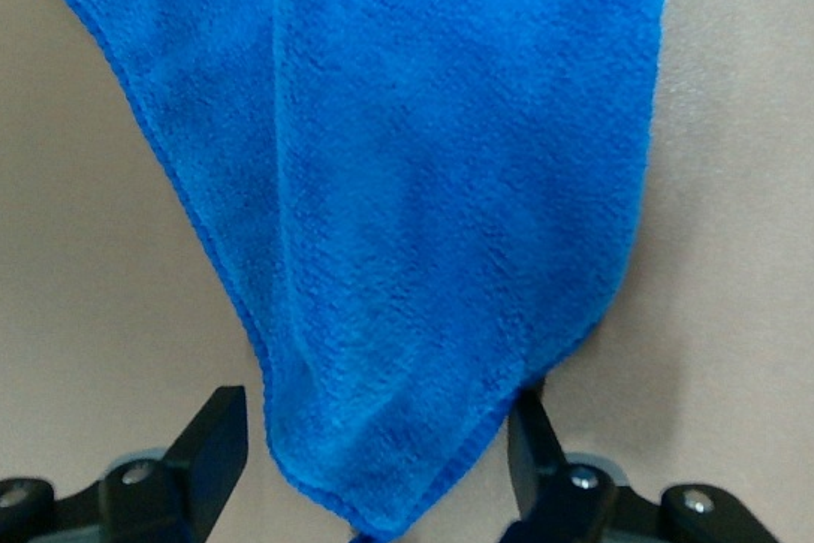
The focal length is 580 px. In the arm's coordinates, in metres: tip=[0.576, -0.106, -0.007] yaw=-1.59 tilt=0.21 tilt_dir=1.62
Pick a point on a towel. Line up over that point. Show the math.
Towel: pixel (386, 141)
Where the gripper would land: (381, 413)
Offset right in the picture ≈ 0.009 m
Offset up in the picture ≈ 0.077 m
Picture right, in the arm's axes = (cos(yaw), sin(yaw)) = (cos(-1.59), sin(-1.59)) = (-0.019, -1.000)
Picture up, in the arm's axes = (-sin(yaw), cos(yaw)) = (1.000, -0.019)
Move = offset right * picture right + offset up * picture up = 0.009 * (-0.019, -1.000) + 0.077 * (1.000, -0.019) = (0.077, -0.010) m
Goal = tip + move = (0.576, -0.106) + (0.077, -0.010) = (0.653, -0.116) m
Distance to move = sqrt(0.077^2 + (-0.010)^2) = 0.078 m
Lined up before moving (within 0.02 m)? 0.078 >= 0.02, so no
